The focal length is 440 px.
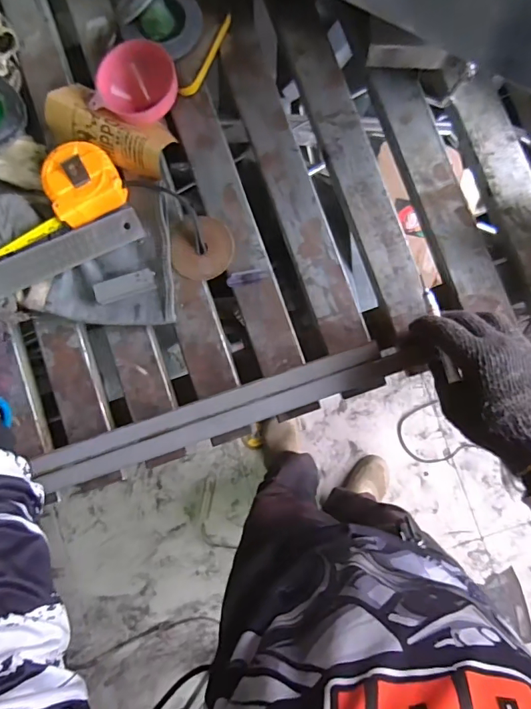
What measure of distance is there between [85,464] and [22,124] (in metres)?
0.40

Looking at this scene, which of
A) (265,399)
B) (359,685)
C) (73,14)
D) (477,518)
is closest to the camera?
(359,685)

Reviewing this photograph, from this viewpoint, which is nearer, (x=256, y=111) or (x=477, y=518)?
(x=256, y=111)

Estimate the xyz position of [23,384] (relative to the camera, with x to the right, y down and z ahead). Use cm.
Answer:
(-27.4, 3.4, 49.4)

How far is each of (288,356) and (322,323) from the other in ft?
0.17

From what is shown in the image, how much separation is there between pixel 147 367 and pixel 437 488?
1079 millimetres

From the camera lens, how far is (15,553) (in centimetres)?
34.1

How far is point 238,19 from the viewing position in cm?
50.4

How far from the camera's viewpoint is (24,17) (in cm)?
50.9

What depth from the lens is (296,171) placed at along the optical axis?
19.26 inches

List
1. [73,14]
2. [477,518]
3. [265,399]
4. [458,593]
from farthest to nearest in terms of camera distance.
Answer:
[477,518] > [73,14] > [265,399] > [458,593]

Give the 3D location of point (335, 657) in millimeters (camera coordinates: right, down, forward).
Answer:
(45, 192, 279)

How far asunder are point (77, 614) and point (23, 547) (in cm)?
116.0

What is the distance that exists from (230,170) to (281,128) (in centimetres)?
7.5

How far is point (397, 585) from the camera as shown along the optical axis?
14.68 inches

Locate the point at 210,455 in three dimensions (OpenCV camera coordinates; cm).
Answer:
(-16.3, 29.8, 129.7)

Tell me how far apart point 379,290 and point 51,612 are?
0.43 m

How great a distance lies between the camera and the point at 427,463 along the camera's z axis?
127.9cm

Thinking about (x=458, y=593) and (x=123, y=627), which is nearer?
(x=458, y=593)

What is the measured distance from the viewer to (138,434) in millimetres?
469

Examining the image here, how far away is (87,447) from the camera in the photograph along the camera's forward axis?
46.5cm

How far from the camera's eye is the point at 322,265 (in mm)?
481

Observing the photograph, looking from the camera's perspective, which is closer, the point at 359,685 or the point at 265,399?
the point at 359,685
